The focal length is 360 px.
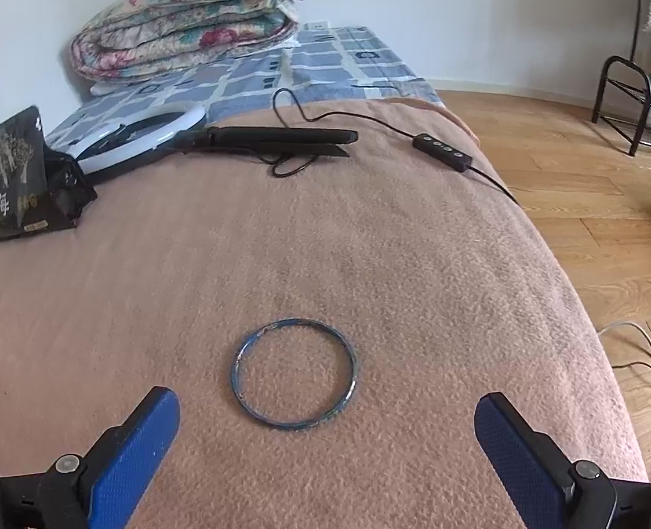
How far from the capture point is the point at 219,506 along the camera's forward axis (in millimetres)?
140

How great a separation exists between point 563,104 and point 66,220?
6.512 ft

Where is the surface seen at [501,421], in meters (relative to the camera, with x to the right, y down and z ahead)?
(0.050, 0.043, 0.084)

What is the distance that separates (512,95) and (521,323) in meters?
1.70

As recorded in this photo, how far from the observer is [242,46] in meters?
0.90

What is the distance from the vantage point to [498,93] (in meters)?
1.44

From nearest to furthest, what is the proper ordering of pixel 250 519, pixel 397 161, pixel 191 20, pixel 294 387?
pixel 250 519 → pixel 294 387 → pixel 397 161 → pixel 191 20

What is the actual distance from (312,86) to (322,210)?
1.279ft

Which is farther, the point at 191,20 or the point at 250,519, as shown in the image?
the point at 191,20

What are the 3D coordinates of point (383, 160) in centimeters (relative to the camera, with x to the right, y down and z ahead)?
(5.9, -10.6, 35.0)

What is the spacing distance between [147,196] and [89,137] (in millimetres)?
299

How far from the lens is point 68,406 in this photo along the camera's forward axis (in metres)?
0.18

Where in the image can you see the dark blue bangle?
(295, 374)

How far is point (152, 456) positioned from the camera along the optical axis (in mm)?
82

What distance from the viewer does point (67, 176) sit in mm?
323

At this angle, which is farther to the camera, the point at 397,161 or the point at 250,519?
the point at 397,161

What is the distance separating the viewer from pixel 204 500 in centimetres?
14.2

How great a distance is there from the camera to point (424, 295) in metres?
0.22
